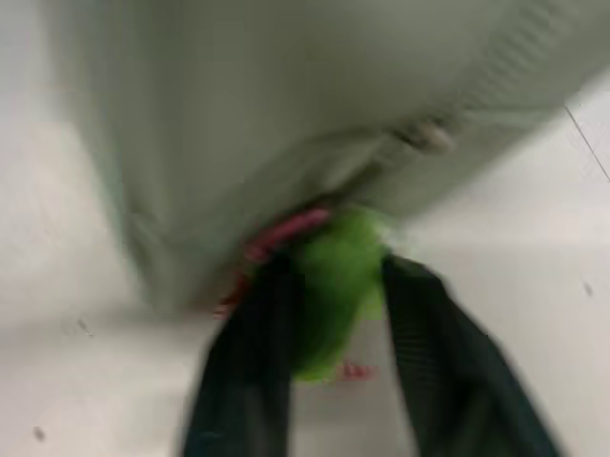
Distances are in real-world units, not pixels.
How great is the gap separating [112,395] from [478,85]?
109mm

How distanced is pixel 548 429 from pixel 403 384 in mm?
27

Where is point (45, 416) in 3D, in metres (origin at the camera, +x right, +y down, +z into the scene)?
(-0.063, 0.046, 0.093)

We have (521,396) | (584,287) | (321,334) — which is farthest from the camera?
(584,287)

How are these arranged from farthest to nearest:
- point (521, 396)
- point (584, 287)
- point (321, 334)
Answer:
point (584, 287) > point (321, 334) > point (521, 396)

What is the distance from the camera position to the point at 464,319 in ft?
0.23

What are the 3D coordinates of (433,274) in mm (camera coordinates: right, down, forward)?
(28, 10, 80)

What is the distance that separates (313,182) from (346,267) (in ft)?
0.07

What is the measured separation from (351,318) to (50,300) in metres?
0.08

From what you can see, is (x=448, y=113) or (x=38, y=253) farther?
(x=38, y=253)

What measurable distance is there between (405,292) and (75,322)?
0.09 metres

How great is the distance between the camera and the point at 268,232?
0.300ft

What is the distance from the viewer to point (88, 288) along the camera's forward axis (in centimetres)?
10.5

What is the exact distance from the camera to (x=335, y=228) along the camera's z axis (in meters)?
0.09

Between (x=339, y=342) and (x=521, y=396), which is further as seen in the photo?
(x=339, y=342)

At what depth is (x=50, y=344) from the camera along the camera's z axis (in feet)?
0.32

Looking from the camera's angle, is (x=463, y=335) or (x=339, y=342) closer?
(x=463, y=335)

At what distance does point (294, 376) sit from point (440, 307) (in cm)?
3.9

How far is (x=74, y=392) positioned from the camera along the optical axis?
9.6 centimetres

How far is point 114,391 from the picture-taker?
9.7cm

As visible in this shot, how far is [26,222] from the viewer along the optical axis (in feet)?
0.36

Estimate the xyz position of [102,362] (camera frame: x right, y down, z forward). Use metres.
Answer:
(-0.053, 0.035, 0.099)

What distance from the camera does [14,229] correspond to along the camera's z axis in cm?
10.8
